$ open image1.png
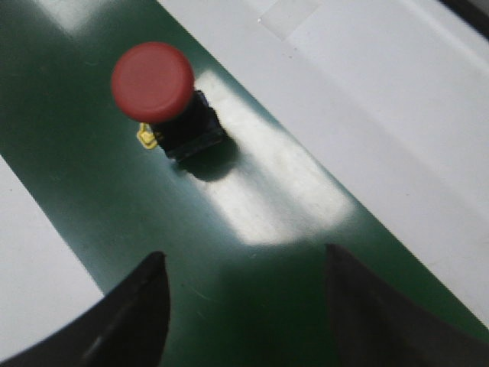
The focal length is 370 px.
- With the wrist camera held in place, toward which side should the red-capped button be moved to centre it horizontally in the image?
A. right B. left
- A
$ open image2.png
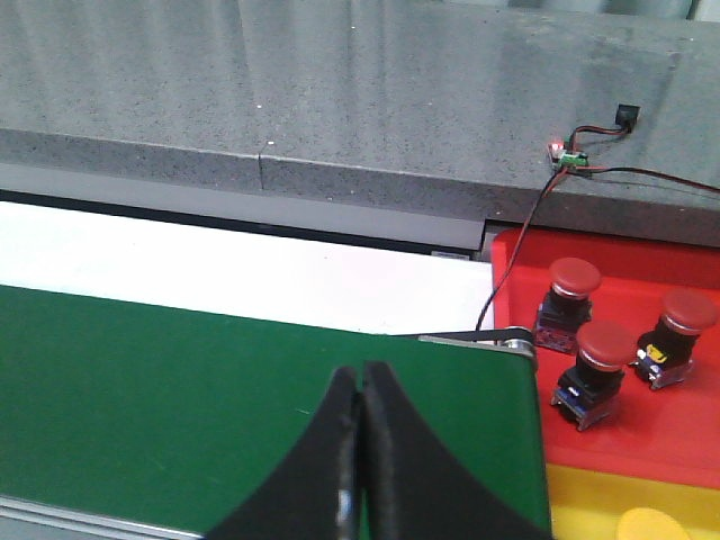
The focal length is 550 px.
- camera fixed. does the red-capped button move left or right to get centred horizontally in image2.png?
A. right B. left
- B
